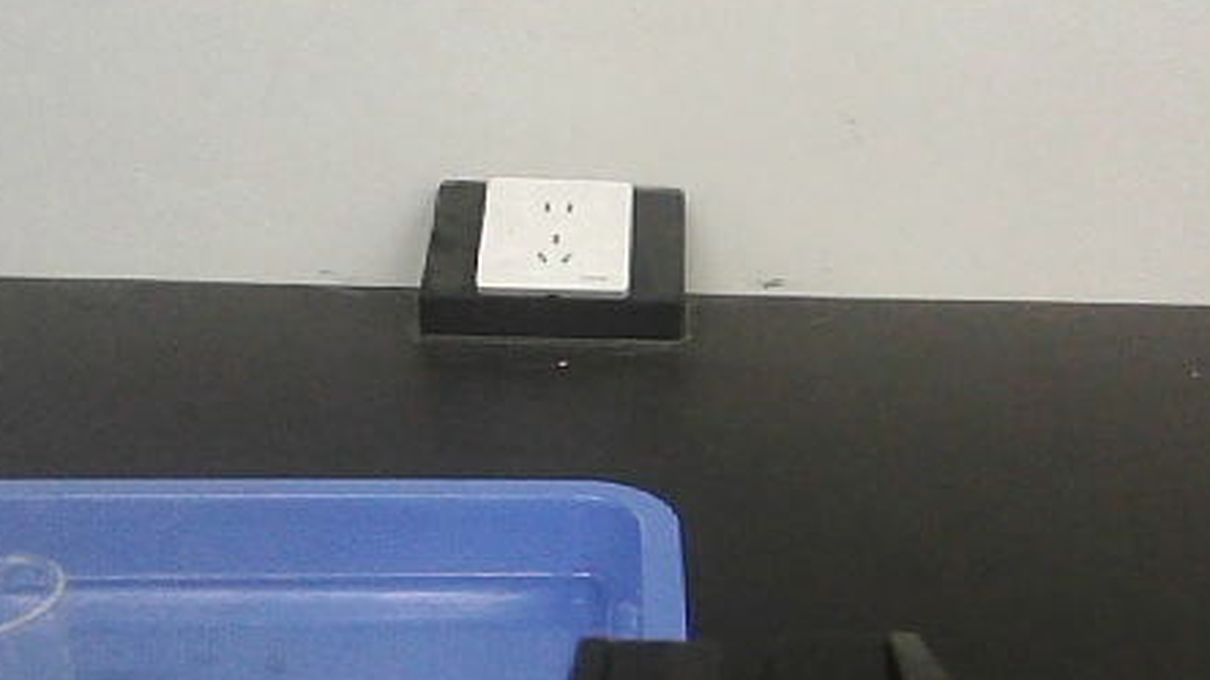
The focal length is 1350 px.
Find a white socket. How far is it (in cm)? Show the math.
Location: (558, 238)
Edge pixels: (480, 235), (633, 240)
Span in pixels = √((633 - 480)² + (240 - 235)²) = 153 px
Physical span ≈ 8.8 cm
Distance = focal length · physical span / span in pixels = 1350 · 8.8 / 153 = 77.6 cm
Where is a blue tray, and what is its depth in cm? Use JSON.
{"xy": [307, 506], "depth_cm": 49.9}
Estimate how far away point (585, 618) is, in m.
0.489
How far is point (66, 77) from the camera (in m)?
0.795
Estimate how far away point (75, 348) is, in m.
0.723
